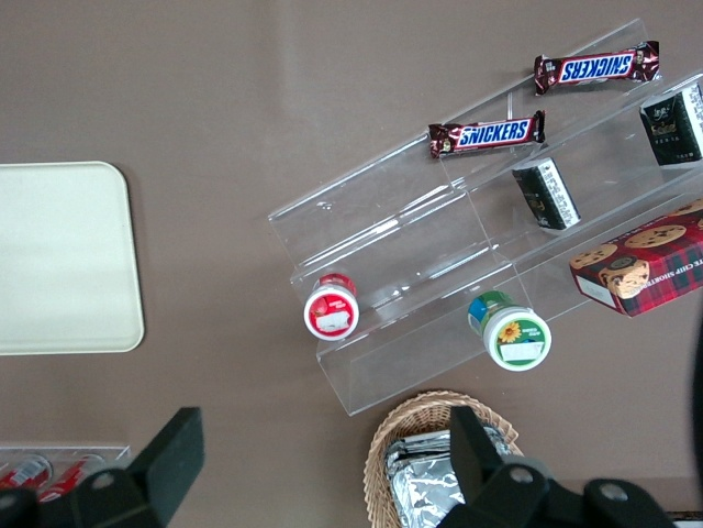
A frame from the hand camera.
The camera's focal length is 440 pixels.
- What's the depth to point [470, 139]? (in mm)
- About 512 millimeters from the camera.
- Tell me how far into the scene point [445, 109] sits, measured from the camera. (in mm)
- Looks like 541 millimeters.
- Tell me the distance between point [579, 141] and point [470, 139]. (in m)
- Approximately 0.146 meters.
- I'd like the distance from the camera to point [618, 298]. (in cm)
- It's about 36.0 centimeters away.
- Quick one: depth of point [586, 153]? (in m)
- It's roughly 0.548 meters from the lens.
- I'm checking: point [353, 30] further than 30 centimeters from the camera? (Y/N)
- Y
